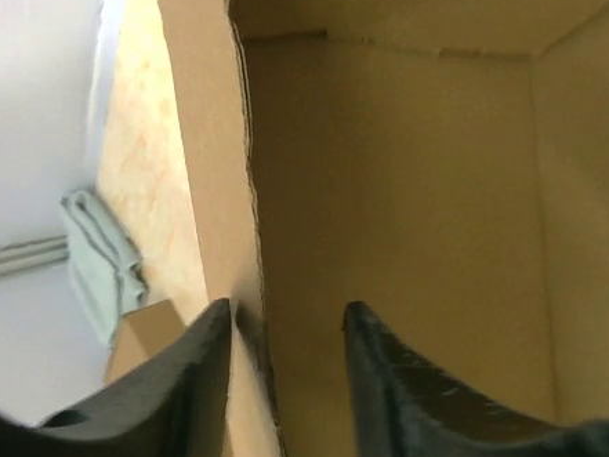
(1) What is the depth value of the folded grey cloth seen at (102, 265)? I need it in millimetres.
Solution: 707 mm.
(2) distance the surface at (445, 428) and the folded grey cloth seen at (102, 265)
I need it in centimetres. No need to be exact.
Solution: 70 cm.
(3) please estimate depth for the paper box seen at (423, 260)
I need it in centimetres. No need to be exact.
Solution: 21 cm.
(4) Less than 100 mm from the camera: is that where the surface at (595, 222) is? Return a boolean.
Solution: False
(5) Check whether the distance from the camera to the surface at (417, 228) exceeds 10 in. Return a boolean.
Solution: False
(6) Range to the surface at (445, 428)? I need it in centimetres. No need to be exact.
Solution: 7 cm.
